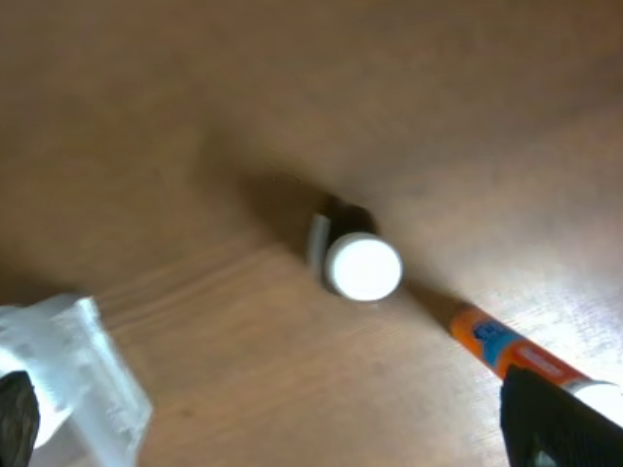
Can you tell how far the surface at (489,199) is from the camera (centimeters)?
=> I'd estimate 35.0 centimetres.
Can you tell how far the surface at (30,154) is from the camera (centimeters)?
=> I'd estimate 31.8 centimetres.
Can you tell how far the surface at (352,15) is from the camera (centimeters)?
=> I'd estimate 32.8 centimetres.
Can you tell how far the surface at (598,259) is from the camera (centimeters)?
=> I'd estimate 36.1 centimetres.
Can you tell how far the surface at (388,274) is from the camera (centimeters)?
=> I'd estimate 23.6 centimetres.
Can you tell how far the surface at (359,297) is from the camera (centimeters)?
=> I'd estimate 23.5 centimetres.
Where along the depth axis is the surface at (192,222), counting from the camera (centimeters)?
=> Looks like 33.3 centimetres.
